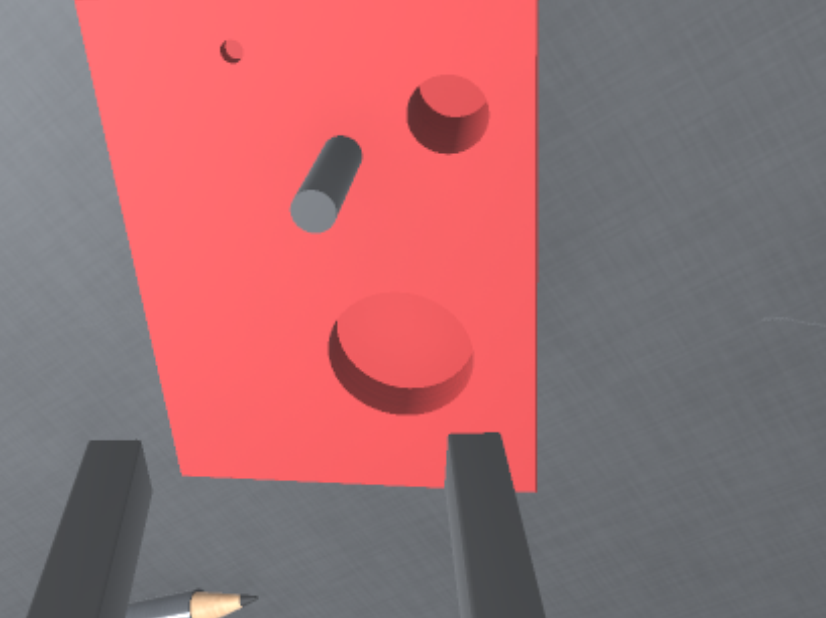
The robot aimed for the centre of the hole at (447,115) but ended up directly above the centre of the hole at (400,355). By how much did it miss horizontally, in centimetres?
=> about 5.5 cm
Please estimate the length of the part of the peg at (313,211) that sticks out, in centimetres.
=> about 2.7 cm
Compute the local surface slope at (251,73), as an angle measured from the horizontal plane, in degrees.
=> about 0°
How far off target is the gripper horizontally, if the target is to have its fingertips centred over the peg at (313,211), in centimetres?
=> about 3.5 cm
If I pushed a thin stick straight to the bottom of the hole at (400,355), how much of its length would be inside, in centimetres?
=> about 1.0 cm
